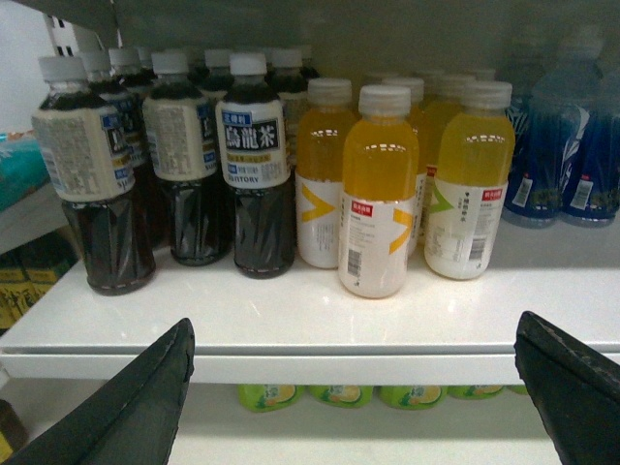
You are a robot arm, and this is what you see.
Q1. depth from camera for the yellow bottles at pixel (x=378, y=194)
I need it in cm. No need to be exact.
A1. Somewhere near 31 cm.

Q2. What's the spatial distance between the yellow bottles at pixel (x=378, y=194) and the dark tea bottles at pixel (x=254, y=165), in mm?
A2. Approximately 110 mm.

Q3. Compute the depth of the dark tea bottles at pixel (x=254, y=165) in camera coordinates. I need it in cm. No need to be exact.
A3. Looks like 34 cm.

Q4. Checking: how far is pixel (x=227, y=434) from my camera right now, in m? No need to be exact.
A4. About 0.53 m.

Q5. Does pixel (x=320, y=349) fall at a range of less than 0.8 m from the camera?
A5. yes

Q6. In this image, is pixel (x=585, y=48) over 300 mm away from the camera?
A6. yes

